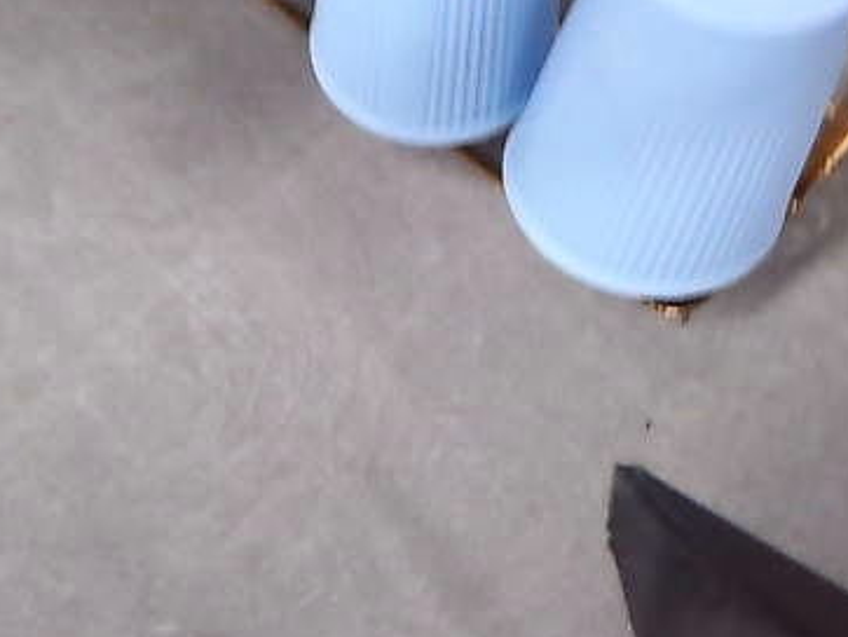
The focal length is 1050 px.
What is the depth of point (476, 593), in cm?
32.6
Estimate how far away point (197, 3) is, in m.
0.428
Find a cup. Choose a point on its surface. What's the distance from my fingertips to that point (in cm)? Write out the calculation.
Where the fingertips would meet: pixel (289, 505), depth ≈ 12.3 cm
Cup: pixel (666, 132), depth ≈ 25.4 cm
Ahead = object depth - fingertip depth = 25.4 - 12.3 = 13.1 cm
Right of the fingertips ≈ 9.1 cm
Down from the fingertips ≈ -5.8 cm
Distance = sqrt(ahead^2 + right^2 + down^2) = sqrt(13.1^2 + 9.1^2 + (-5.8)^2) = 17.0 cm
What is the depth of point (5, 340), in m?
0.380
